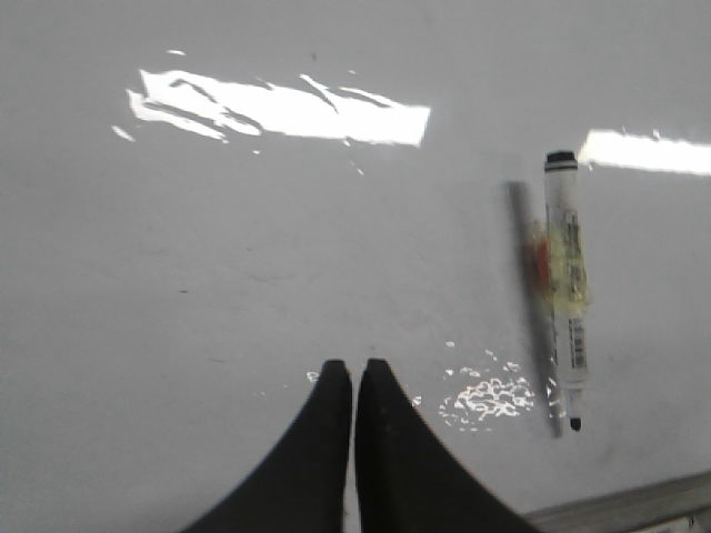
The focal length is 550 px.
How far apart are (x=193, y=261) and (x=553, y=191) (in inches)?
6.71

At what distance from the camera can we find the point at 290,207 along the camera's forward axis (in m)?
0.235

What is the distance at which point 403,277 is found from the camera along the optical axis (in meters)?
0.254

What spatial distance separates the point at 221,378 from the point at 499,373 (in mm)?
133

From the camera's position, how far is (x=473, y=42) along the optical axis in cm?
28.2

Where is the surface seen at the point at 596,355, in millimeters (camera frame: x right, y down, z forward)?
(128, 60, 294)

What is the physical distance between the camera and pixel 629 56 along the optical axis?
1.091 ft

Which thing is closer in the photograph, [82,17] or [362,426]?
[362,426]

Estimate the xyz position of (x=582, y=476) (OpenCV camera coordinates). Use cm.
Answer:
(11.4, 11.7, 27.9)

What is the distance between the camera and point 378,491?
0.242 ft

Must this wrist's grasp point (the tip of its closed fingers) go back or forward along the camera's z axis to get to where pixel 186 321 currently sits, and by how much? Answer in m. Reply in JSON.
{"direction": "forward", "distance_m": 0.097}

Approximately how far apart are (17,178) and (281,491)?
0.176 m

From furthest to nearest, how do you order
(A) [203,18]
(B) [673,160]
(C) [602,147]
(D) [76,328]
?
(B) [673,160] > (C) [602,147] > (A) [203,18] > (D) [76,328]

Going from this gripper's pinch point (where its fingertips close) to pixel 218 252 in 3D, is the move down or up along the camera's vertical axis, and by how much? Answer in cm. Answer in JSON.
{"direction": "up", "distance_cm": 3.0}

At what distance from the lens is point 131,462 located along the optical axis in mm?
201

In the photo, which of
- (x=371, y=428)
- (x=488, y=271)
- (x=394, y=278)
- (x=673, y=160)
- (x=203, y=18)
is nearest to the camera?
(x=371, y=428)

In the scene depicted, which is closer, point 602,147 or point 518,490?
point 518,490

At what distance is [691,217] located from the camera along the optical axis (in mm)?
341

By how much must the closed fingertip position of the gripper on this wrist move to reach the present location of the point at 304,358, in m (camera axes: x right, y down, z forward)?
(-0.021, 0.015, 0.115)

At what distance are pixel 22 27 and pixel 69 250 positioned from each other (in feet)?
0.267

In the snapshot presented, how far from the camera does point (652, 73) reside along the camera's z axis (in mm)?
340

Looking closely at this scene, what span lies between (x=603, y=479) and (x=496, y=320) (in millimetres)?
103

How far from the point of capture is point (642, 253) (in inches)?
12.56

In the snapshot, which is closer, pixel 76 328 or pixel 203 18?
pixel 76 328

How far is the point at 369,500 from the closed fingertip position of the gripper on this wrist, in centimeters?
3.0

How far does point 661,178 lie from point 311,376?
0.247 metres

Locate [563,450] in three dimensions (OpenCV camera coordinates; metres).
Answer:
(0.104, 0.103, 0.277)
